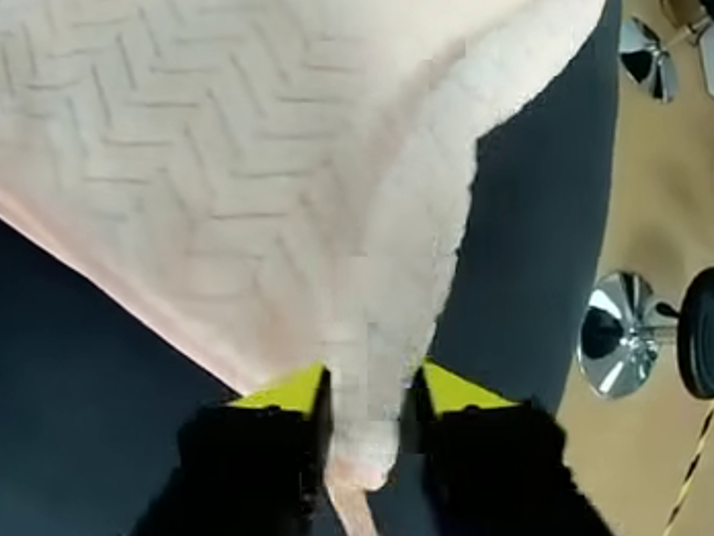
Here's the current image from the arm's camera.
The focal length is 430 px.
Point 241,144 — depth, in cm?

It's 15.2 centimetres away.

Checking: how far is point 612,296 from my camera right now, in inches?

43.6 inches from the camera.

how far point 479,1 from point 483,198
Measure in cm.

Close to 10.0 centimetres.

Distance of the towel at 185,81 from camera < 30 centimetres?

yes

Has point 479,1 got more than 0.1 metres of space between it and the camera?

yes

